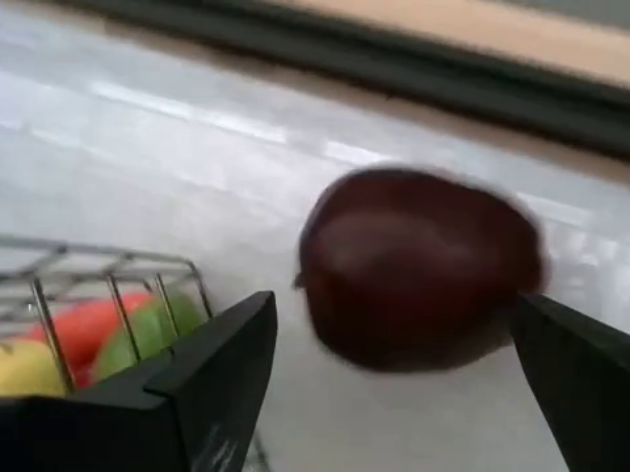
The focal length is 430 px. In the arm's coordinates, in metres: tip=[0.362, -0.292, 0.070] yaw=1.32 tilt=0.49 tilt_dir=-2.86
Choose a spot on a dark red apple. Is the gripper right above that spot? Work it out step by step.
Dark red apple: at (420, 257)
Going straight down, the gripper lands at: (397, 308)
Offset right in the image ≈ 0.006 m
Offset up in the image ≈ 0.013 m
Image right, in the arm's axes = (cos(yaw), sin(yaw)) = (cos(1.32), sin(1.32)) = (0.248, 0.969)
Image up, in the arm's axes = (-sin(yaw), cos(yaw)) = (-0.969, 0.248)
Move = offset right × image right + offset up × image up = 0.006 × (0.248, 0.969) + 0.013 × (-0.969, 0.248) = (-0.011, 0.009) m
Target = tip + move = (0.362, -0.292) + (-0.011, 0.009) = (0.351, -0.283) m
Distance to move = √((-0.011)² + 0.009²) = 0.014 m
Lined up (within 0.02 m)? 0.014 < 0.02, so yes
